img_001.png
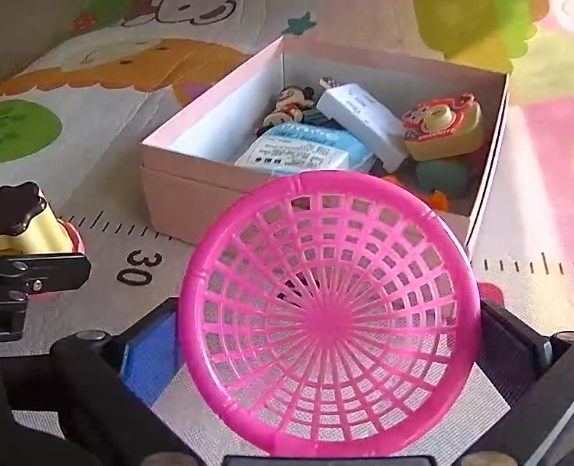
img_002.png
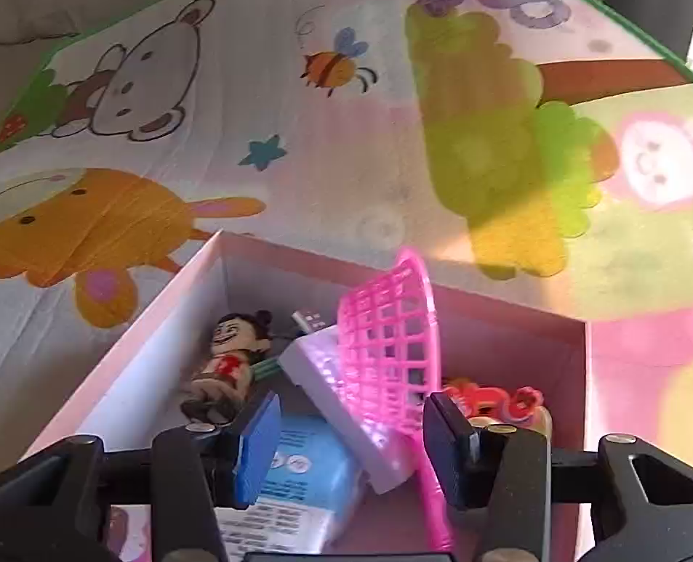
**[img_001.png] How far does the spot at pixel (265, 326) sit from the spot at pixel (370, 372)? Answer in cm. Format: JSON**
{"estimate_cm": 2.8}

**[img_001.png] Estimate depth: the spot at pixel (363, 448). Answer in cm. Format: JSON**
{"estimate_cm": 12.0}

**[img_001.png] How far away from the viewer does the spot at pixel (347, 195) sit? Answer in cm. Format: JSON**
{"estimate_cm": 12.7}

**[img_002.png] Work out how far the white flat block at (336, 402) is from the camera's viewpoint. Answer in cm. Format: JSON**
{"estimate_cm": 22.3}

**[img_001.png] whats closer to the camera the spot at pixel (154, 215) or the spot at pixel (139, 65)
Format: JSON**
{"estimate": "spot at pixel (154, 215)"}

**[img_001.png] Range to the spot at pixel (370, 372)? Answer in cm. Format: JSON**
{"estimate_cm": 13.0}

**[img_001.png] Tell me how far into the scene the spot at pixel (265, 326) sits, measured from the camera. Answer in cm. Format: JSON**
{"estimate_cm": 13.3}

